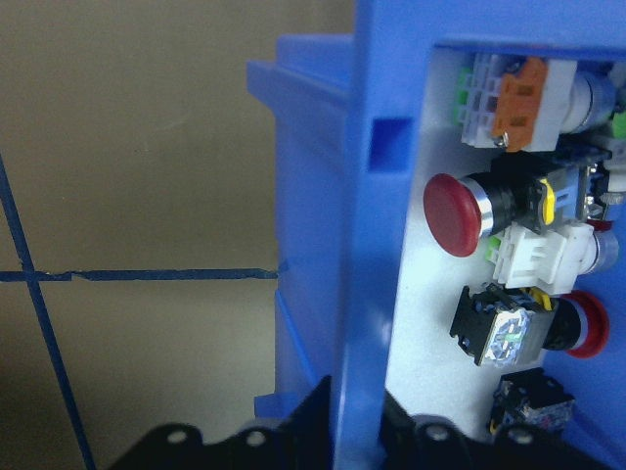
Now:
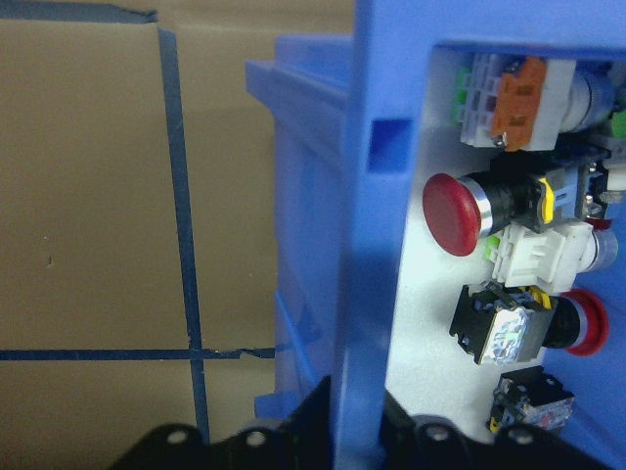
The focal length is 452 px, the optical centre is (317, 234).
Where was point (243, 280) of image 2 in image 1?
[57, 200]
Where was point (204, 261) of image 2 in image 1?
[18, 182]
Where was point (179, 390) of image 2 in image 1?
[23, 310]
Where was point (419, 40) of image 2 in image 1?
moved
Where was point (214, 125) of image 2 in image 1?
out of view
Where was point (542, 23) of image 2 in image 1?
moved
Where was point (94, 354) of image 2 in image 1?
out of view
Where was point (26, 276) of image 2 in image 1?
out of view
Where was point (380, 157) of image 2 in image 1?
moved
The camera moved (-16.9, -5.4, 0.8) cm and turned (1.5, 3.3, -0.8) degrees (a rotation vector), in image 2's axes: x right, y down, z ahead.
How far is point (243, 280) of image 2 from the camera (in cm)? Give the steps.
Same point in image 1: (57, 200)
Lens distortion: small
Corrected for the turn = (57, 200) rotated by (-1.5, -3.3, 0.8) degrees = (22, 207)
Shift in x = 22 - 243 = -221 px
Pixels from centre = 22 - 317 = -295 px
Depth = (focal length * move right - pixels from centre * move ahead) / shift = (452 * (-16.9) - (-295) * 0.8) / (-221) = (-7638.8 - (-236)) / (-221) = -7402.8 / (-221) = 33.5 cm
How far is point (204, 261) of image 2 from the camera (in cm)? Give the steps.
Same point in image 1: (18, 182)
Lens distortion: small
Corrected for the turn = (18, 182) rotated by (-1.5, -3.3, 0.8) degrees = (-19, 188)
Shift in x = -19 - 204 = -223 px
Pixels from centre = -19 - 317 = -336 px
Depth = (focal length * move right - pixels from centre * move ahead) / shift = (452 * (-16.9) - (-336) * 0.8) / (-223) = (-7638.8 - (-268.8)) / (-223) = -7370 / (-223) = 33.0 cm
